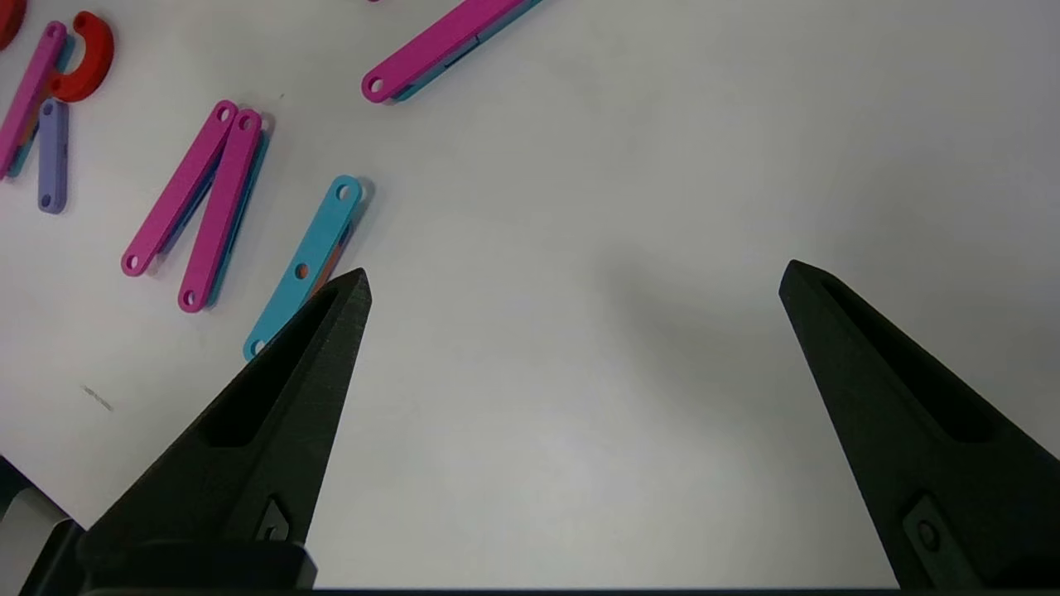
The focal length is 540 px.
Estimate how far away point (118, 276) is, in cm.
36.0
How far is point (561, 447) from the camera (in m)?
0.256
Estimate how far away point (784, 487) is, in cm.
22.6
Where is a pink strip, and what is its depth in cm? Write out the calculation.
Pixel: (222, 205)
Edge pixels: (189, 312), (252, 110)
Apparent size = sqrt((252 - 189)**2 + (312 - 110)**2) = 212 px
Physical size ~ 12.9 cm
Distance = focal length * physical size / apparent size = 540 * 12.9 / 212 = 32.9 cm
